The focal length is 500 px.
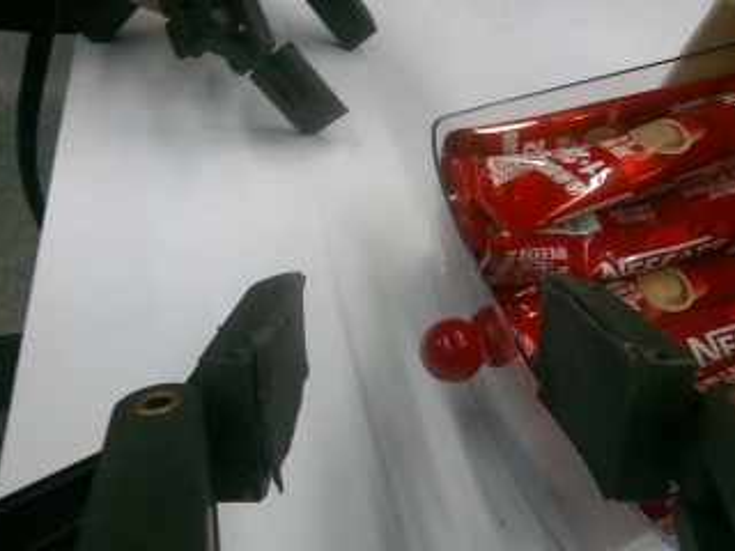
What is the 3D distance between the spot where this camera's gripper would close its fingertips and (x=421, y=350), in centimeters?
3.4

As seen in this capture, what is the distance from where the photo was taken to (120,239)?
186mm

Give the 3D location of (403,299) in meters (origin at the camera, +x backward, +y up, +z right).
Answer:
(-0.187, -0.009, 0.013)

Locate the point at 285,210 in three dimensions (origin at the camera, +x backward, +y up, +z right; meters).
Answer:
(-0.206, 0.027, -0.033)

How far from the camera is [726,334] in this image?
0.13 meters

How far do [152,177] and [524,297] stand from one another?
15.7cm

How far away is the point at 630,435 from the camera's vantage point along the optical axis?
70 mm

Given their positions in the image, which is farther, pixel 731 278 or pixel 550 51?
pixel 550 51

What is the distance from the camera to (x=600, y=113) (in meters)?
0.15

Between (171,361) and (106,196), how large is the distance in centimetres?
8.1

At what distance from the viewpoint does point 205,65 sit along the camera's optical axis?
0.26 m

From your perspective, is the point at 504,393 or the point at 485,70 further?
the point at 485,70

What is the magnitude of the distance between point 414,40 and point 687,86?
19.3 centimetres

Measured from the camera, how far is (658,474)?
0.234ft

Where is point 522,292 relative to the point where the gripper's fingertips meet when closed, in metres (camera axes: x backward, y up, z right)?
(-0.021, 0.002, 0.031)

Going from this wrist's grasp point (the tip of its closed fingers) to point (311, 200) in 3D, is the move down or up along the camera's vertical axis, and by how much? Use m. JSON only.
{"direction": "up", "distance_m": 0.038}

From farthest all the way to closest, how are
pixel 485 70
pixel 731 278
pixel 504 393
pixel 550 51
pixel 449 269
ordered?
pixel 550 51 → pixel 485 70 → pixel 449 269 → pixel 504 393 → pixel 731 278

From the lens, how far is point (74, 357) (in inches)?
6.14

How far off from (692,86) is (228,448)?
0.555 ft

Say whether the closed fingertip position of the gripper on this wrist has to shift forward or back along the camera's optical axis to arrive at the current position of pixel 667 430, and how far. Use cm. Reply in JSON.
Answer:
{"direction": "back", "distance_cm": 4.3}

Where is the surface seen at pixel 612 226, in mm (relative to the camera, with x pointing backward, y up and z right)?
(-138, 14, 68)

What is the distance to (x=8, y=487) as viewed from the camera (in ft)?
0.43

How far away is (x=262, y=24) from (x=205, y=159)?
0.06m

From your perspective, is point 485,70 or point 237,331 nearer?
point 237,331

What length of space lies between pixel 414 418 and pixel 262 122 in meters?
0.16

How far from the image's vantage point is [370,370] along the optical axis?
0.548 ft

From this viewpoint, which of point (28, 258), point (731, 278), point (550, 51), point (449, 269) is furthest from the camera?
point (28, 258)
